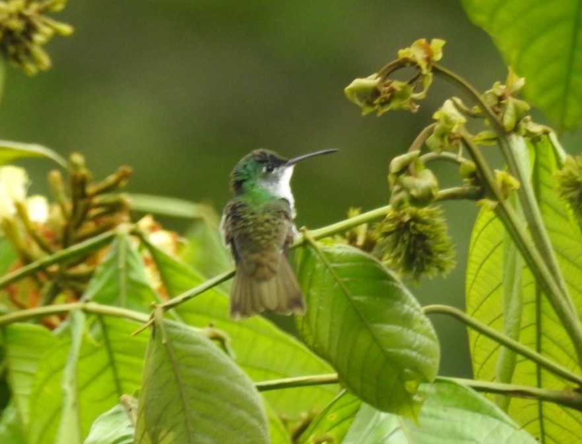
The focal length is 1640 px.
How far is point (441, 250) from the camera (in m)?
0.61
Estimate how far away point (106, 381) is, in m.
0.68
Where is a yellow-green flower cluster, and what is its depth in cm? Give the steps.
Pixel: (395, 89)
Edge pixels: (359, 106), (444, 43)
Size in the image = √((444 - 359)² + (106 - 43)²) = 106 px
Physical size ≈ 3.6 cm
Distance from the camera = focal length · physical size / size in the image = 1640 · 3.6 / 106 = 55.7 cm
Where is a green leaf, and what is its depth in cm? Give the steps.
Pixel: (249, 340)
Edge pixels: (146, 246), (324, 405)
Size in the image = √((324 - 146)² + (405 - 246)²) = 239 px
Physical size ≈ 10.8 cm
Distance from the camera = focal length · physical size / size in the image = 1640 · 10.8 / 239 = 74.1 cm
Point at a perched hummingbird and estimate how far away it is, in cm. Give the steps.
Pixel: (262, 234)
Edge pixels: (260, 312), (264, 150)
Size in the image = √((264 - 260)² + (312 - 150)²) = 162 px
Physical size ≈ 7.6 cm
Distance from the camera = focal length · physical size / size in the image = 1640 · 7.6 / 162 = 76.9 cm
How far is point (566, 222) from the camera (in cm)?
62.4
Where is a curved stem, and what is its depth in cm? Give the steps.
Pixel: (321, 234)
Edge pixels: (160, 305), (477, 187)
Size in the image = √((477 - 160)² + (305 - 187)²) = 338 px
Physical size ≈ 11.6 cm
Distance from the camera = focal length · physical size / size in the image = 1640 · 11.6 / 338 = 56.3 cm
